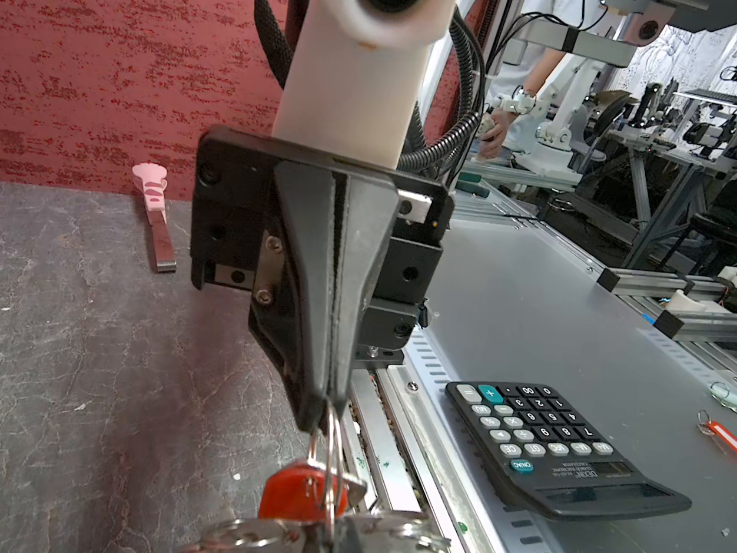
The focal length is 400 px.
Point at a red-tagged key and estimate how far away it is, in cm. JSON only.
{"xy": [294, 486], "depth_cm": 9.3}
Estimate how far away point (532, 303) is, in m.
0.56
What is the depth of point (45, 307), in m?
0.36
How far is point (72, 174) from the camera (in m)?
0.61
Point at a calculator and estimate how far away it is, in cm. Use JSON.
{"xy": [557, 471], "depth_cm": 28.8}
